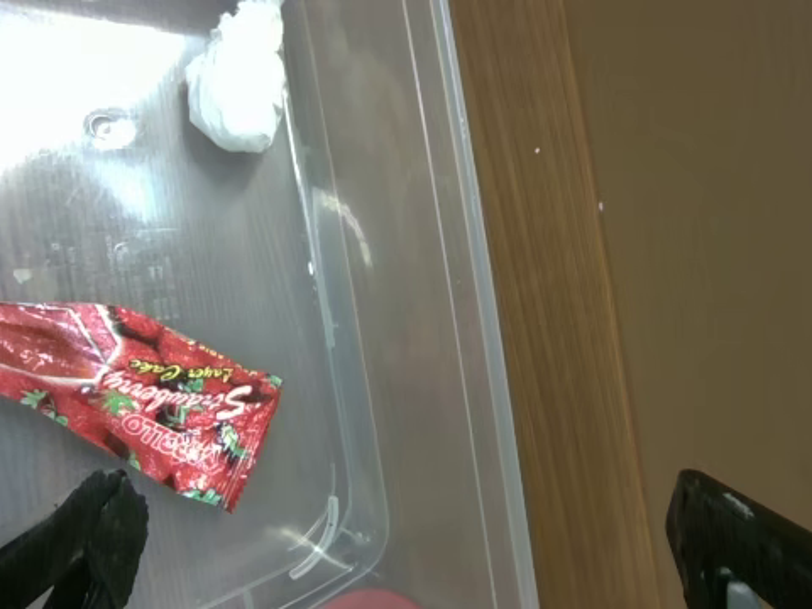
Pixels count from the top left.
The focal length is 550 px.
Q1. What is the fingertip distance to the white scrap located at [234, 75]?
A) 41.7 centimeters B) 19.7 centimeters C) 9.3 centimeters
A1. B

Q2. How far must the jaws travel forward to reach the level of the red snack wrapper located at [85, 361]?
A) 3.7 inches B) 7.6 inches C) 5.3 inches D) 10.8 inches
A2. A

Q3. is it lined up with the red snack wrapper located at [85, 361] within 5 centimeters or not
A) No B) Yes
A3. A

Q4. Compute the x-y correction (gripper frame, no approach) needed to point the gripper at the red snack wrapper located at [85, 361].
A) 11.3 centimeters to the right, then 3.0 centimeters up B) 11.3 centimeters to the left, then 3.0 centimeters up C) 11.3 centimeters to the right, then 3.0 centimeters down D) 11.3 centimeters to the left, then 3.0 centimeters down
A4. D

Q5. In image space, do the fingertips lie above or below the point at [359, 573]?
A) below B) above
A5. B

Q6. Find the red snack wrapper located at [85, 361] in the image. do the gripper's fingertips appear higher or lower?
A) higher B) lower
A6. B

